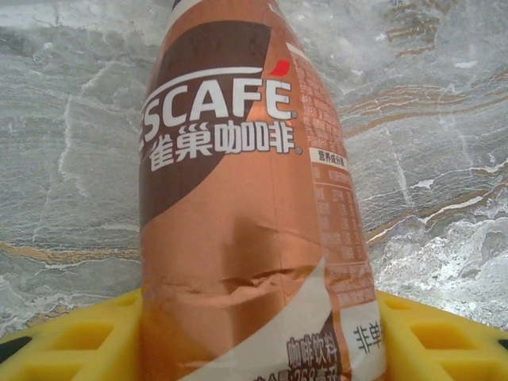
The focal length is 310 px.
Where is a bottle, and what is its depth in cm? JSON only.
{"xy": [259, 293], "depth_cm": 5.8}
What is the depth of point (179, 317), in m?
0.060
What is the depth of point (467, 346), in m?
0.064
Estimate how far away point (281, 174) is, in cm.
6.5
